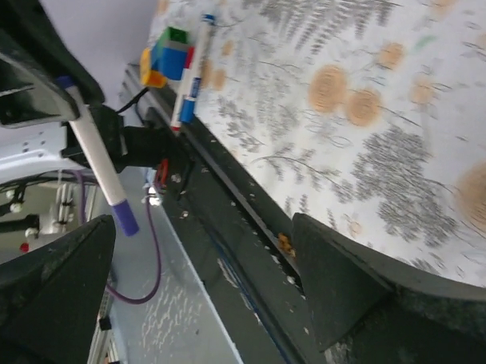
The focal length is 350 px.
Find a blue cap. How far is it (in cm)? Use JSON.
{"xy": [122, 211], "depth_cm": 24.7}
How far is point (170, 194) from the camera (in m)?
0.528
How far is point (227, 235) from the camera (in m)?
0.404
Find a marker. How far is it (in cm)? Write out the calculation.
Location: (85, 128)
Edge pixels: (60, 77), (135, 233)
Size in the image = √((135 - 60)² + (233 - 77)²) = 173 px
Actual size ≈ 11.9 cm
Depth = focal length × actual size / size in the image = 350 × 11.9 / 173 = 24.1 cm
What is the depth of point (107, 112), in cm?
47.9
